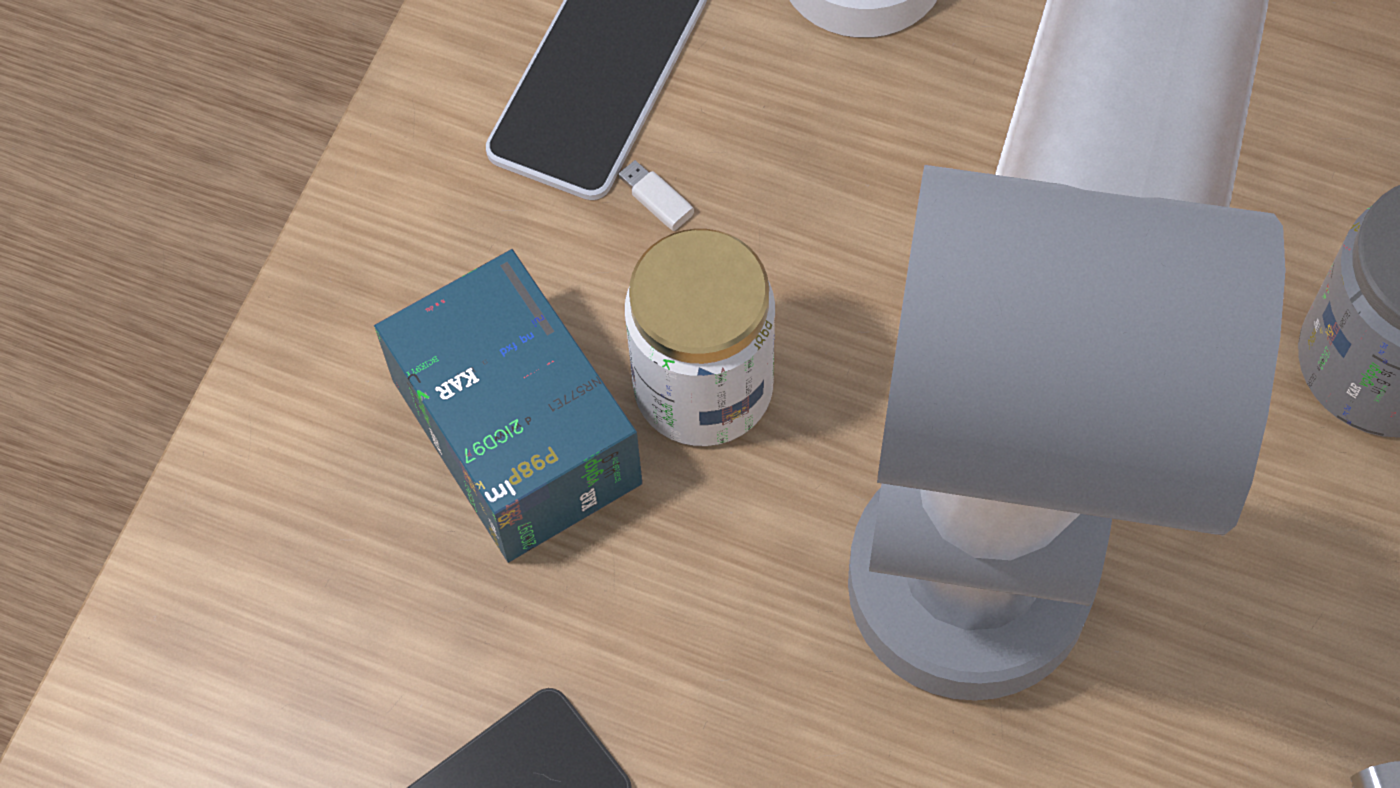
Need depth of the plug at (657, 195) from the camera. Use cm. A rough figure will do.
118

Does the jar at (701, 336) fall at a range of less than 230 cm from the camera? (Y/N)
Y

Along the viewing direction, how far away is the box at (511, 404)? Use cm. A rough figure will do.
107

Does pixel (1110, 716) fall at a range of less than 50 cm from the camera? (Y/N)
N

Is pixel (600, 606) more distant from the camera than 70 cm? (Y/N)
Y

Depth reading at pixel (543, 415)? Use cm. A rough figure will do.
107

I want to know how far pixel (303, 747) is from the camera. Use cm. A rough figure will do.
107

